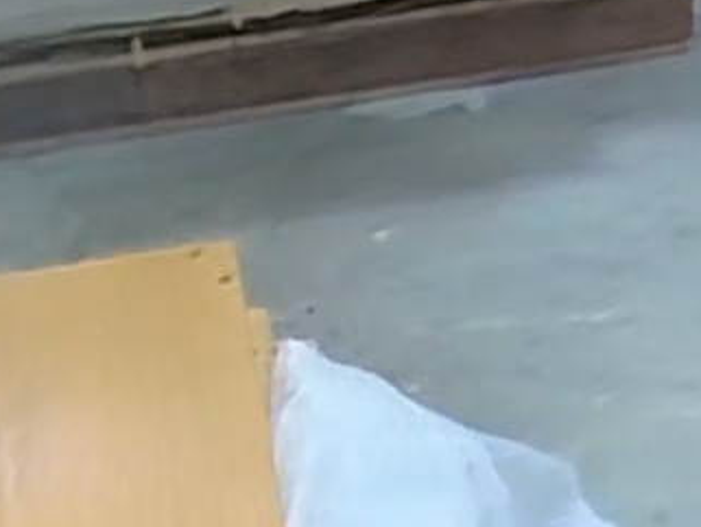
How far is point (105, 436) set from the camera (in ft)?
2.620

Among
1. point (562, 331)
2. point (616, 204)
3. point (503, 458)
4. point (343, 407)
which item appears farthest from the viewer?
point (616, 204)

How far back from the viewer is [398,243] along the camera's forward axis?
134.8cm

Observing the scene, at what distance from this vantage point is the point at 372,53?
1660 millimetres

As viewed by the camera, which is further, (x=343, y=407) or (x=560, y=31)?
(x=560, y=31)

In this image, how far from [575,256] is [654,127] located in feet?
0.945

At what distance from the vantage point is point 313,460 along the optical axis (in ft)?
2.544

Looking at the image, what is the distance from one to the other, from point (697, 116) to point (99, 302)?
0.888 meters

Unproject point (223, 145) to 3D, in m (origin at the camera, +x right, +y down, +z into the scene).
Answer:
(-0.142, -0.133, 1.618)

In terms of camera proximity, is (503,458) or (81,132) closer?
(503,458)

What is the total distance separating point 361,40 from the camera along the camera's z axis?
1647mm

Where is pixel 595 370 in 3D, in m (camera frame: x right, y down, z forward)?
(0.193, 0.084, 1.140)

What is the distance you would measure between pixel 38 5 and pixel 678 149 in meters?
0.719

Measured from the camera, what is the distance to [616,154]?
1502mm

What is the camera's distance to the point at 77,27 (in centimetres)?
159.8

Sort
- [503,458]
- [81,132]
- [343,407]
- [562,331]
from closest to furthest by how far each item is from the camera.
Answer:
[343,407]
[503,458]
[562,331]
[81,132]

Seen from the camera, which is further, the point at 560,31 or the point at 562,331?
the point at 560,31

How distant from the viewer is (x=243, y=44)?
1.626 m

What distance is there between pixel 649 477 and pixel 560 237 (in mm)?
379

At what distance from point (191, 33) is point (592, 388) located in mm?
710

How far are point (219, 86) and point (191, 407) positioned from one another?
0.865 metres

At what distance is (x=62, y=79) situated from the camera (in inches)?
62.23

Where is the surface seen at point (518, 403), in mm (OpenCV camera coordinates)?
(129, 107, 1103)
